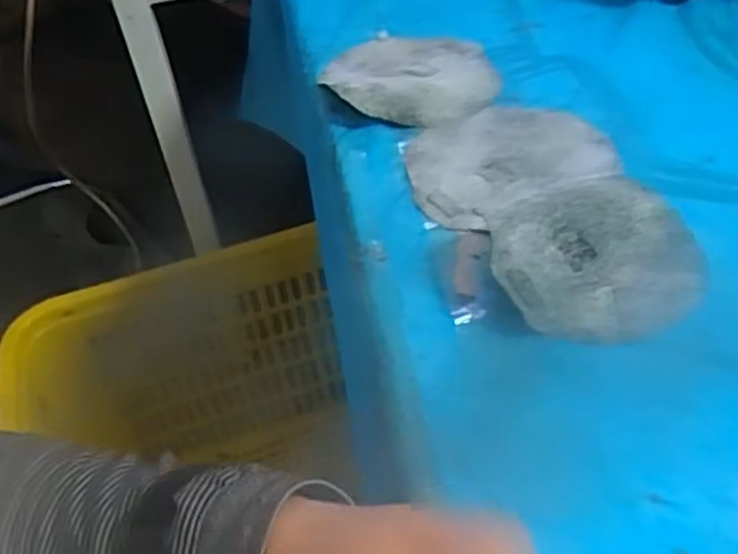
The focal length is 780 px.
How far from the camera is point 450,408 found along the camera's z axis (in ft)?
1.357

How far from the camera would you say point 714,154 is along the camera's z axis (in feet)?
1.809

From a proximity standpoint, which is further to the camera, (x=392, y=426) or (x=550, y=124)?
(x=550, y=124)

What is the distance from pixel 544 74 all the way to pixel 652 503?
385 millimetres

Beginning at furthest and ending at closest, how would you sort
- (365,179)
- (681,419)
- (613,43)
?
(613,43)
(365,179)
(681,419)

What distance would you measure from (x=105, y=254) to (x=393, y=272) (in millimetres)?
1084

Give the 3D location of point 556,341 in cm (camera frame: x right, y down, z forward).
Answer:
(10.5, 3.7, 43.9)

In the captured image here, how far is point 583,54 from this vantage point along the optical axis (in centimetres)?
65.7

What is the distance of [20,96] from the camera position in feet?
3.399

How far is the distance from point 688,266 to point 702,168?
4.01 inches

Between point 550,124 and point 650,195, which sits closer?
point 650,195

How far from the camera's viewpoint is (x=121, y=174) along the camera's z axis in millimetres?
1120

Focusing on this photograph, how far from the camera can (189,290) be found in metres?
1.124

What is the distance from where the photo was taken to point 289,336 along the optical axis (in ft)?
4.053

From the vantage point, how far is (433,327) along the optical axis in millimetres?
455

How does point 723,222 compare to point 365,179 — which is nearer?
point 723,222

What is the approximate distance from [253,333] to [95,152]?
13.87 inches

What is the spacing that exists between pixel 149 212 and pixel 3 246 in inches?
15.85

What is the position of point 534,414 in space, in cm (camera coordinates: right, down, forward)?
(8.6, 7.2, 40.5)

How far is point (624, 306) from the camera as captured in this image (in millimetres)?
462

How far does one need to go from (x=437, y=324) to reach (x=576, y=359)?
8.1 centimetres

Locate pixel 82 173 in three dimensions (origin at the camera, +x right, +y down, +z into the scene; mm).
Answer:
(-417, -151, 1136)

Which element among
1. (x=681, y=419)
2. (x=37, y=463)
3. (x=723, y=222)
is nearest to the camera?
(x=37, y=463)
